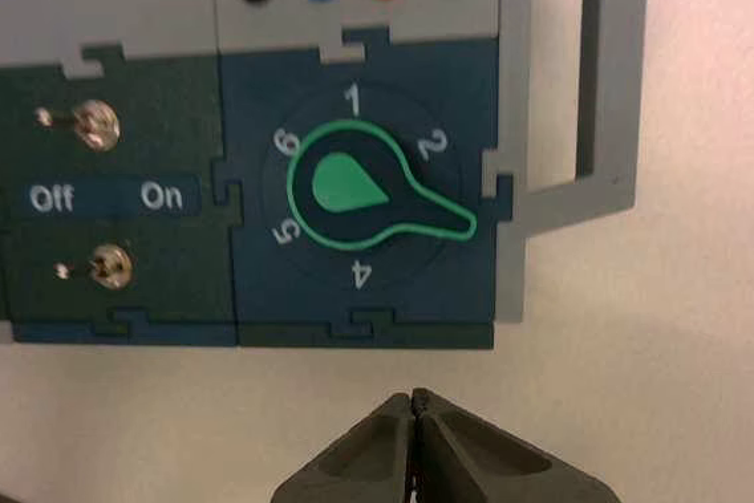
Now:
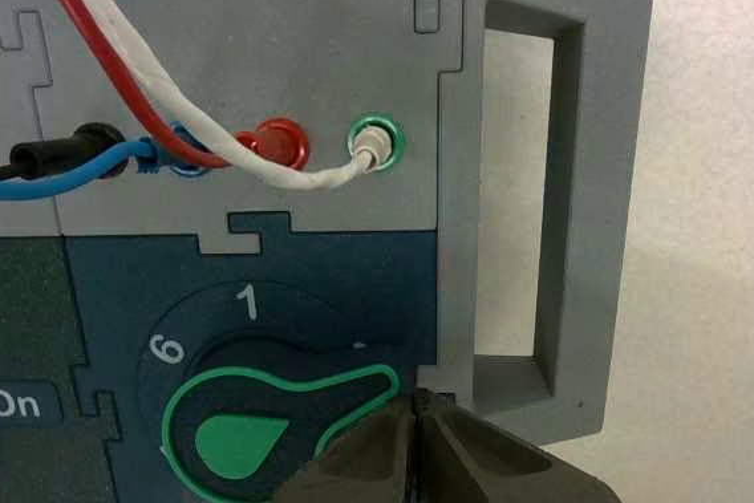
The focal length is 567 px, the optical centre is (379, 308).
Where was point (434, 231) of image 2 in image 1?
[496, 38]
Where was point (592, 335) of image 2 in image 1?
[623, 121]
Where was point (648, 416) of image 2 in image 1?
[683, 295]
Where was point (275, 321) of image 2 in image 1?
[373, 117]
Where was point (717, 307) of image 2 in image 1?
[739, 189]
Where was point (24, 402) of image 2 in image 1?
[171, 195]
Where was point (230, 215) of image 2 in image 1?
[344, 31]
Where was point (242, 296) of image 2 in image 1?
[348, 96]
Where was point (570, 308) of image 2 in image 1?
[604, 98]
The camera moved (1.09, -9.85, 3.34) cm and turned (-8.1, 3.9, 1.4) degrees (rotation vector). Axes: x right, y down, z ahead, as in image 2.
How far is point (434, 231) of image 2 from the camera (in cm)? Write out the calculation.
Match in image 1: (496, 38)
Lens distortion: small
Corrected for the turn = (496, 38) rotated by (8.1, -3.9, -1.4) degrees = (456, -67)
Shift in y = -67 - 231 = -298 px
Pixels from centre = -67 - 308 = -375 px
Depth = (focal length × move down - pixels from centre × move ahead) / shift = (567 × (-9.85) - (-375) × 3.34) / (-298) = (-5584.95 - (-1252.5)) / (-298) = -4332.45 / (-298) = 14.5 cm
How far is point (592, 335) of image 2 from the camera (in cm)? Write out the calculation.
Match in image 1: (623, 121)
Lens distortion: small
Corrected for the turn = (623, 121) rotated by (8.1, -3.9, -1.4) degrees = (586, 28)
Shift in y = 28 - 335 = -307 px
Pixels from centre = 28 - 308 = -280 px
Depth = (focal length × move down - pixels from centre × move ahead) / shift = (567 × (-9.85) - (-280) × 3.34) / (-307) = (-5584.95 - (-935.2)) / (-307) = -4649.75 / (-307) = 15.1 cm
